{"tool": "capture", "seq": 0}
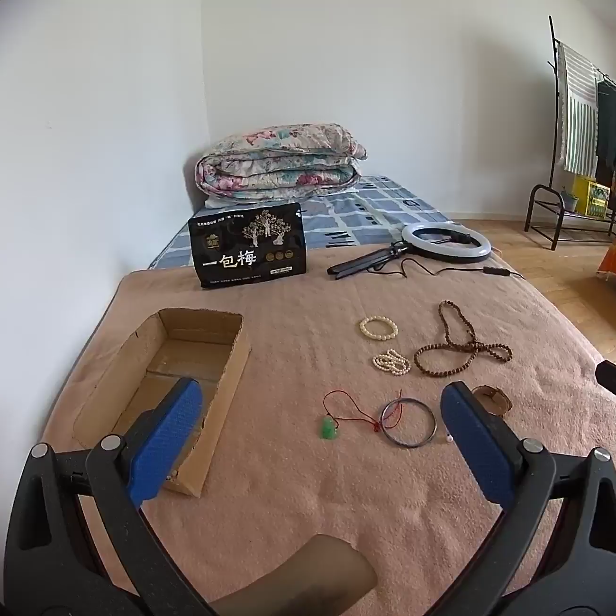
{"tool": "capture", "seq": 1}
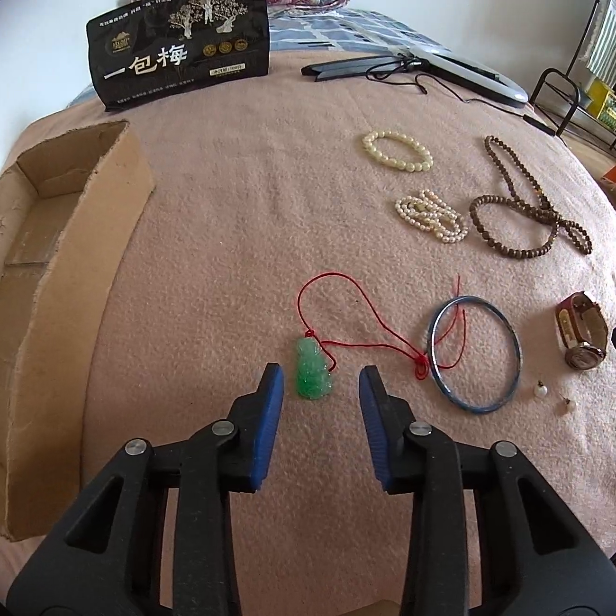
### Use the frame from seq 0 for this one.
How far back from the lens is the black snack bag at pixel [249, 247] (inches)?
22.9

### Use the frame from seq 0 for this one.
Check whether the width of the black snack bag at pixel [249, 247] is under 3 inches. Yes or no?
no

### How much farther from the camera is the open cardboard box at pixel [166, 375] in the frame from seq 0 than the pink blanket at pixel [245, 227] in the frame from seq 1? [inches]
8.2

